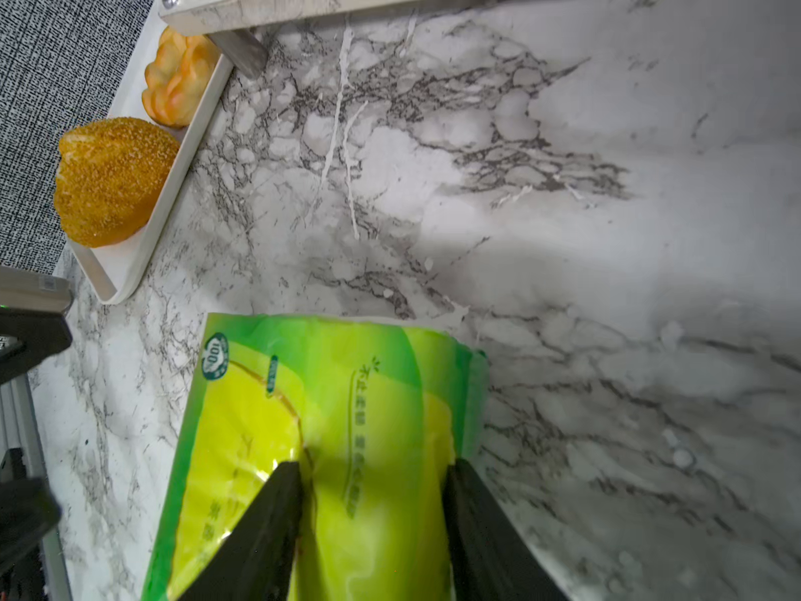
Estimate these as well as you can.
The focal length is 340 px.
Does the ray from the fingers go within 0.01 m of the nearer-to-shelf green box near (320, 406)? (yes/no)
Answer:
No
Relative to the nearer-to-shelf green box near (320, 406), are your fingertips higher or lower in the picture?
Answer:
Lower
